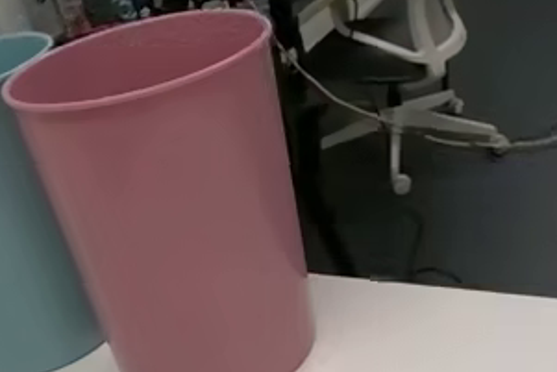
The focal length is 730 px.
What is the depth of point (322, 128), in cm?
282.8
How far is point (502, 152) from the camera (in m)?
2.48
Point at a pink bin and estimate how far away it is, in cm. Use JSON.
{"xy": [173, 178], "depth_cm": 39.2}
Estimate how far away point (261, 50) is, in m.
0.40
